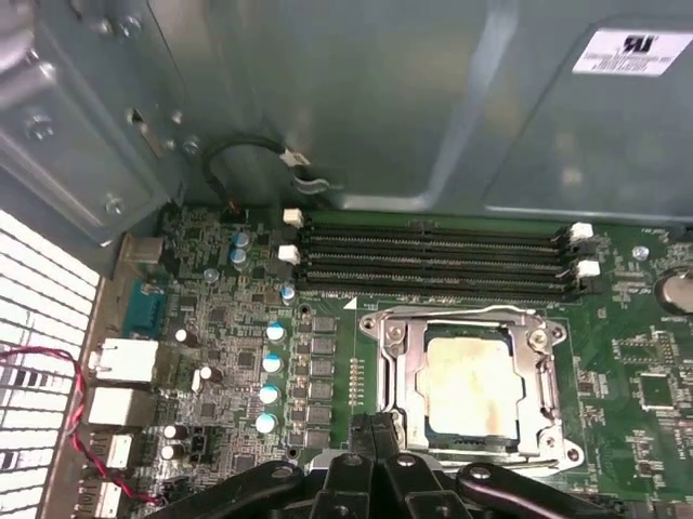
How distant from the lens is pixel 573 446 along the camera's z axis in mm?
192

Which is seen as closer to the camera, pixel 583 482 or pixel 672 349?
pixel 583 482

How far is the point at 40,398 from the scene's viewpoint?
147mm

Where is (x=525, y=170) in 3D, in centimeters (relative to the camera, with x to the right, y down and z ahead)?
(8.4, -4.3, 19.7)

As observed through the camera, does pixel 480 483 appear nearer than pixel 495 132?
Yes

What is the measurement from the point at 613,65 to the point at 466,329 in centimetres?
12.3

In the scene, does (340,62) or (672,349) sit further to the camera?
(672,349)

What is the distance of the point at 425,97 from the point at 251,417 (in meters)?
0.15

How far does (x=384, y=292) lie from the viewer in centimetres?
21.8

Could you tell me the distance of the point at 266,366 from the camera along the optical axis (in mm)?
197

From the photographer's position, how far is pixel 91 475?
0.566ft

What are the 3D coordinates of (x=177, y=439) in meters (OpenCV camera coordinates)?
(-0.072, 0.075, 0.183)

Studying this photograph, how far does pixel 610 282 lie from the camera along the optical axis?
8.79 inches

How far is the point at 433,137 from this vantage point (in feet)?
0.60

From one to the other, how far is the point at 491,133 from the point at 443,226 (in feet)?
0.22

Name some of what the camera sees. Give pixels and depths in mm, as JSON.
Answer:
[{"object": "cpu", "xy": [468, 386], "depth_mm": 195}]

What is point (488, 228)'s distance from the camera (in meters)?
0.23

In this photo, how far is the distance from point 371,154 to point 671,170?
135mm
